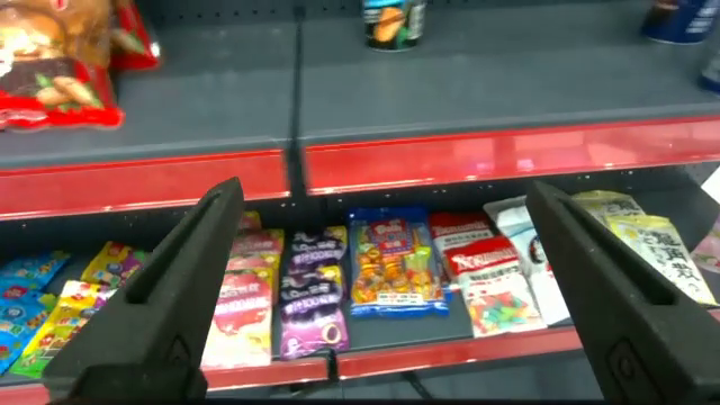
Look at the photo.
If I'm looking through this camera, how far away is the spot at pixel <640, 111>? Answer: Along the camera's viewing axis, the spot at pixel <640, 111> is 31.8 centimeters out.
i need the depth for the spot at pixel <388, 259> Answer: As far as I can tell, the spot at pixel <388, 259> is 66.3 centimeters from the camera.
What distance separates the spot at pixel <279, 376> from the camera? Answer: The distance from the camera to the spot at pixel <279, 376> comes out to 57.7 centimeters.
